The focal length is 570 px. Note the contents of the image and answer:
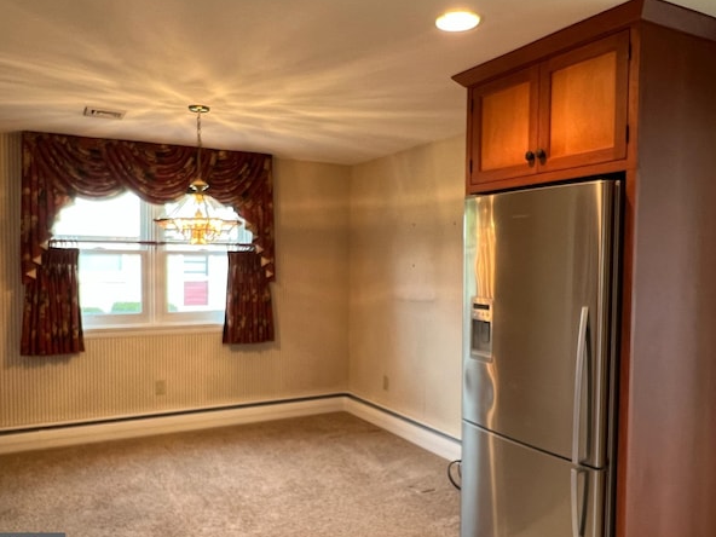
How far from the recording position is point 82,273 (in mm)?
4394

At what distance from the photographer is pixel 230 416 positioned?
16.0 feet

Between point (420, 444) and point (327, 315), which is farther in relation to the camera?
point (327, 315)

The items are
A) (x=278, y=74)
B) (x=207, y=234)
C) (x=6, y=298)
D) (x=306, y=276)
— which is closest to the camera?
(x=278, y=74)

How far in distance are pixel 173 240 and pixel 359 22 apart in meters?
2.95

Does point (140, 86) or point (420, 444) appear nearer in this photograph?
point (140, 86)

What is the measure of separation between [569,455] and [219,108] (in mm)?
2605

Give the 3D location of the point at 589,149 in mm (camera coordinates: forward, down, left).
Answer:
(2146, -444, -863)

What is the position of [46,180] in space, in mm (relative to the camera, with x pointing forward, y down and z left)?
(4123, -628, 2231)

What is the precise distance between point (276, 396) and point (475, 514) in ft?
9.13

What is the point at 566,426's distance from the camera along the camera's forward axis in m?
2.15

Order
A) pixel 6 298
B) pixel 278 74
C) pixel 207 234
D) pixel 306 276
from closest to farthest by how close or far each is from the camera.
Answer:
1. pixel 278 74
2. pixel 207 234
3. pixel 6 298
4. pixel 306 276

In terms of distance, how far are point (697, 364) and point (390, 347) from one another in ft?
9.34

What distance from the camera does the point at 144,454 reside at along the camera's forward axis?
4.11 m

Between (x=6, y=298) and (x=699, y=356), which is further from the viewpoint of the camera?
(x=6, y=298)

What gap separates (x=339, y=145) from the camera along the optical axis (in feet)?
14.5

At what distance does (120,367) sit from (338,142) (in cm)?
242

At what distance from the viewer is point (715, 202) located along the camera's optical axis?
86.5 inches

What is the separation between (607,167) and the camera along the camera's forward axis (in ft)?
6.82

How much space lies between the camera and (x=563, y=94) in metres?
2.25

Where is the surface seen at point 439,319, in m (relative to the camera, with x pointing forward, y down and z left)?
(4.22, 0.38, -0.60)

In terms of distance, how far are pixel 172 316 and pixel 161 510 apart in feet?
6.11

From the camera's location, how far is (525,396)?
2326mm
